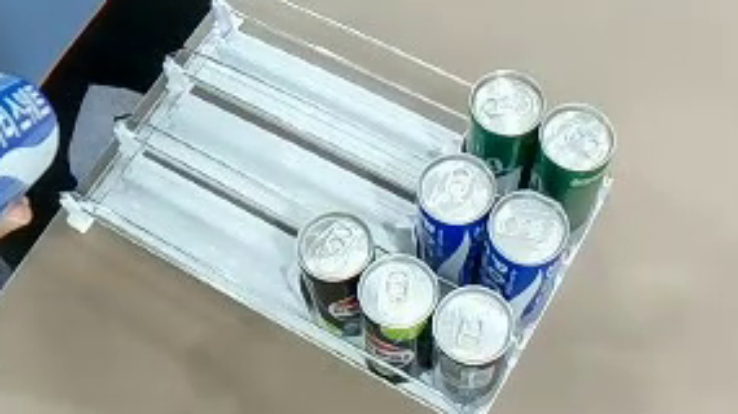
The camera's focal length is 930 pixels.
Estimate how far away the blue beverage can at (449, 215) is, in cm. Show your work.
Actual size ≈ 4.3 cm
Edges: (417, 206), (482, 225)
Apparent size = sqrt((482 - 417)^2 + (225 - 206)^2) = 68 px
Distance = focal length * actual size / apparent size = 930 * 4.3 / 68 = 58.8 cm
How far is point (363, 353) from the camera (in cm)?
69.1
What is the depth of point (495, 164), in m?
0.637
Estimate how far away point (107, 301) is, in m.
0.754
